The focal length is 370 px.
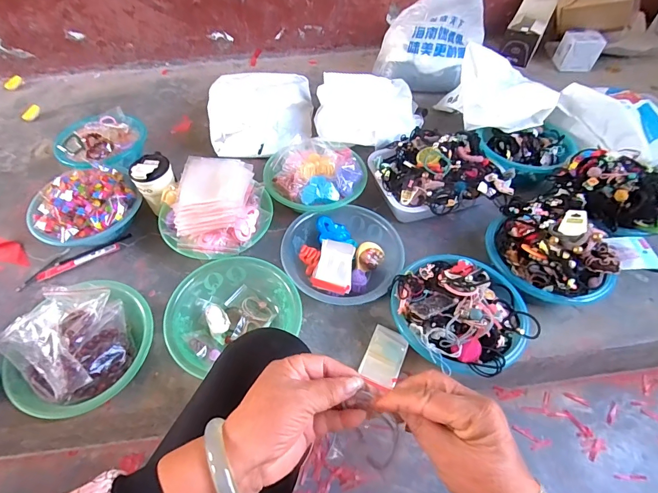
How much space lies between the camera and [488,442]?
0.27 meters

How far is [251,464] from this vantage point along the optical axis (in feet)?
0.86

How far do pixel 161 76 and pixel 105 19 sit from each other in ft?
0.74

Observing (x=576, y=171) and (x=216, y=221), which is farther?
(x=576, y=171)

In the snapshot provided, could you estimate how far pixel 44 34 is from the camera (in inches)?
44.94

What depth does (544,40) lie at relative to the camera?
144.2 centimetres

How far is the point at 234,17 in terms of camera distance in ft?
4.08

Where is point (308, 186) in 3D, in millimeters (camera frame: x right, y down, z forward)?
(-49, -132, 824)

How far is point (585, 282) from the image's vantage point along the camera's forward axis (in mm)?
747

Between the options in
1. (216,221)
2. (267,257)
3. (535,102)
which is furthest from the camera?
(535,102)

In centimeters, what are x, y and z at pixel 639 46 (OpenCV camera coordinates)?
(109.9, -71.4, 143.0)

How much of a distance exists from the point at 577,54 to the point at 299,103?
0.98 m

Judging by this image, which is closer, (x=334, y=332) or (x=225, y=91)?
(x=334, y=332)

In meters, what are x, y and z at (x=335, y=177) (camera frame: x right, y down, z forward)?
(0.011, -0.154, 0.832)

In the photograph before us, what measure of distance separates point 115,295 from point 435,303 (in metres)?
0.57

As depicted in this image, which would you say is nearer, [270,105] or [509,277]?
[509,277]

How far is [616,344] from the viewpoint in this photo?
2.475 ft

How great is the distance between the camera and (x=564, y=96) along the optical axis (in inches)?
39.48

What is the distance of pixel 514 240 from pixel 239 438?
2.192 feet

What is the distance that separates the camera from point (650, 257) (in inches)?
29.54

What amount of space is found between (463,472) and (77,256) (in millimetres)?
840

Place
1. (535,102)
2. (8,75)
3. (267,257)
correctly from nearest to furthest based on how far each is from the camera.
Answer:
1. (267,257)
2. (535,102)
3. (8,75)

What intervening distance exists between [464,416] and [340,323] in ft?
1.53
